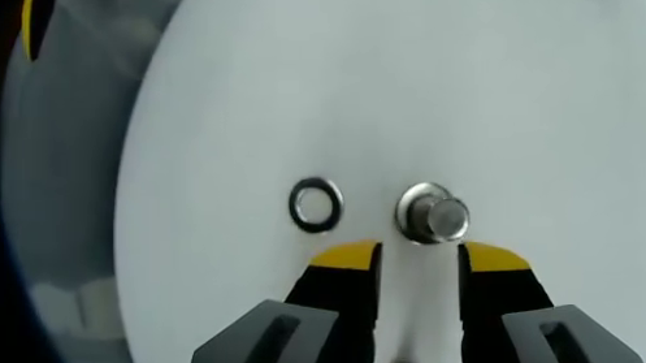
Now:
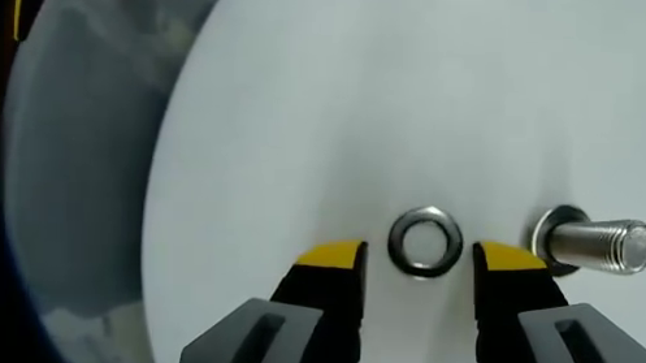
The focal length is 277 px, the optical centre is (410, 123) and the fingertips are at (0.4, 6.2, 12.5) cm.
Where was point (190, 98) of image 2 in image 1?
[162, 90]
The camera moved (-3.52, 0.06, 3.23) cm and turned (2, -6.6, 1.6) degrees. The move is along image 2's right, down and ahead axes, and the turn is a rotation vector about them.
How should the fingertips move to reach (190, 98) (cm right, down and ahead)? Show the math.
Same point in image 1: (162, 90)
Lens distortion: too large to triangulate
Depth ≈ 15.5 cm
Right of the camera ≈ -16.2 cm
Down from the camera ≈ -1.8 cm
From the fingertips = (right, down, depth) - fingertips = (-16.2, -1.8, 15.5) - (0.4, 6.2, 12.5) = (-16.6, -8.0, 3.0) cm
Would the fingertips close on that exact spot? no
